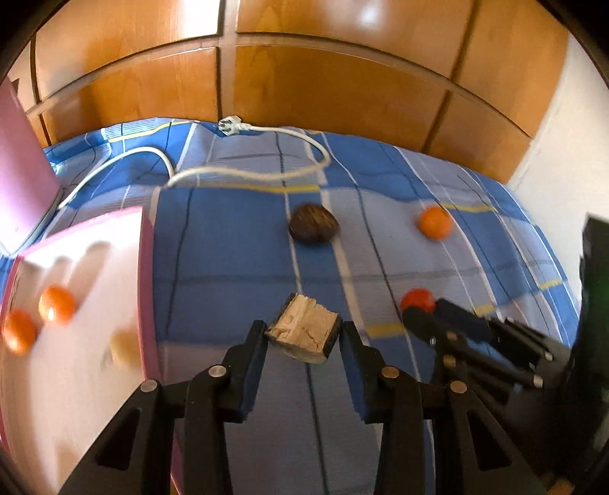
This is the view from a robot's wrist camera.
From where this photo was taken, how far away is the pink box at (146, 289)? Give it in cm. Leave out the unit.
13.3

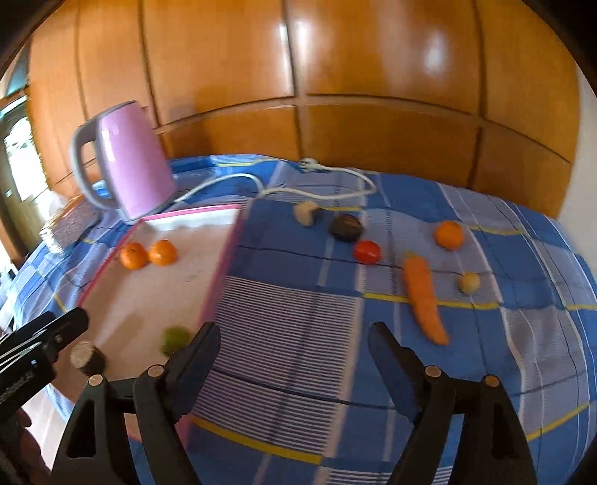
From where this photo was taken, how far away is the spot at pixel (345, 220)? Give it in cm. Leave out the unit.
28.0

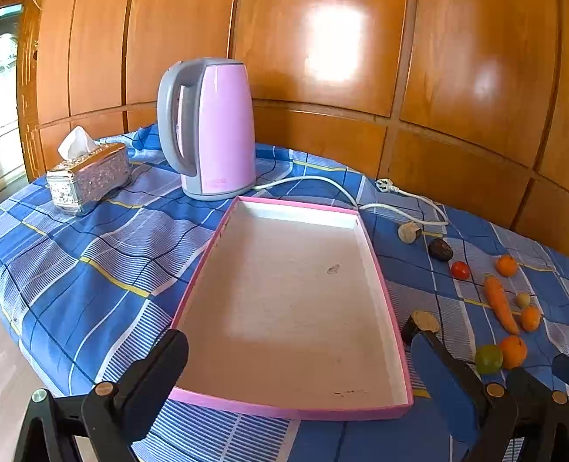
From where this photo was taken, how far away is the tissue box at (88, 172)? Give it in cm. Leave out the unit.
40.2

